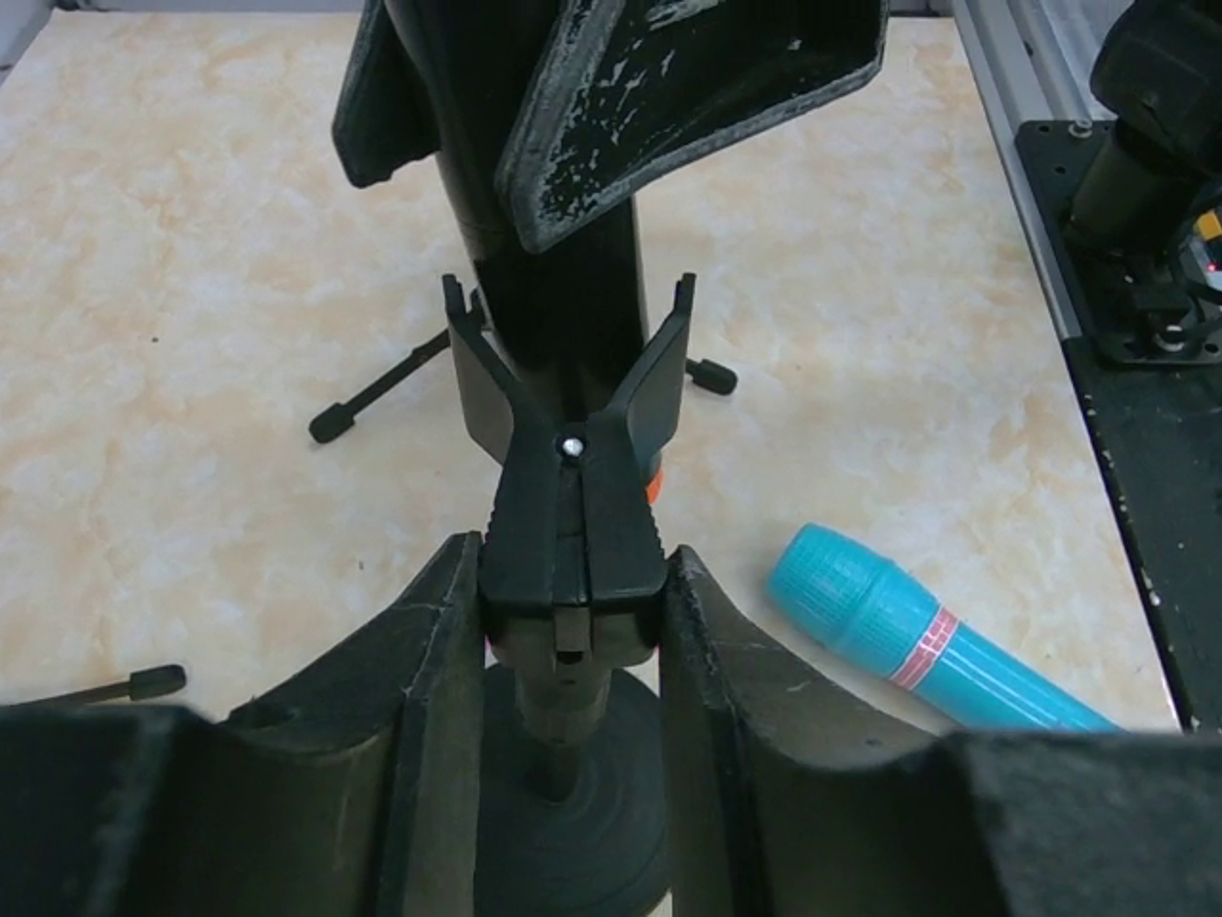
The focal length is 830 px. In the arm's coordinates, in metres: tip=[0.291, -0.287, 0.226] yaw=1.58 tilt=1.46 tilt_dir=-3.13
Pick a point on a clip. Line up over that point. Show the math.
Clip: pixel (573, 449)
Spot straight below the gripper: (570, 565)
Offset right in the image: about 0.001 m
Offset up in the image: about 0.017 m
Image right, in the arm's axes = (cos(yaw), sin(yaw)) = (cos(1.58), sin(1.58)) = (-0.009, 1.000)
Image up, in the arm's axes = (-sin(yaw), cos(yaw)) = (-1.000, -0.009)
Move = offset right * image right + offset up * image up = 0.001 * (-0.009, 1.000) + 0.017 * (-1.000, -0.009) = (-0.017, 0.001) m
New position = tip + move = (0.291, -0.287) + (-0.017, 0.001) = (0.274, -0.286) m
Length of the move = sqrt((-0.017)^2 + 0.001^2) = 0.017 m
Lined up to begin with (within 0.02 m)? 0.017 < 0.02, so yes
